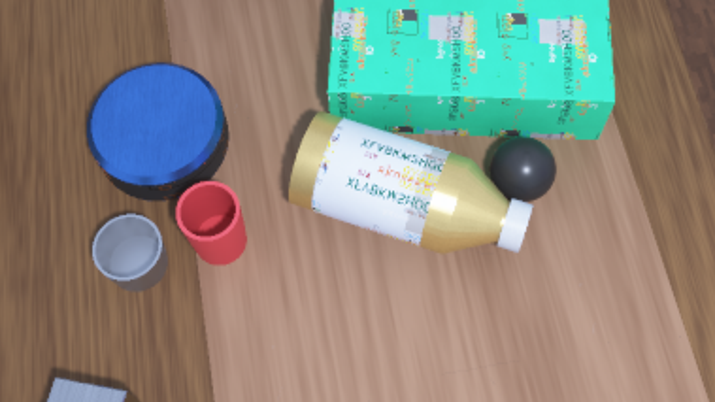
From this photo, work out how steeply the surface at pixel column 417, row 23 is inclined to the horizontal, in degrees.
0
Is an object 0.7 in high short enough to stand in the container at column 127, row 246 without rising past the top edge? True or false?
true
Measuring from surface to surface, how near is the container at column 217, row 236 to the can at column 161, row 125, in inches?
0.7
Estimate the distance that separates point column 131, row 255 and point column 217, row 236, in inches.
3.1
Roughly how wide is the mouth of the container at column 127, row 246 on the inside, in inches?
1.5
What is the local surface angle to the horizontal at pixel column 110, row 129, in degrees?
0
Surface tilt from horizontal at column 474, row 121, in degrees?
90
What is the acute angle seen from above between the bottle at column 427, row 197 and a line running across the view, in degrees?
20
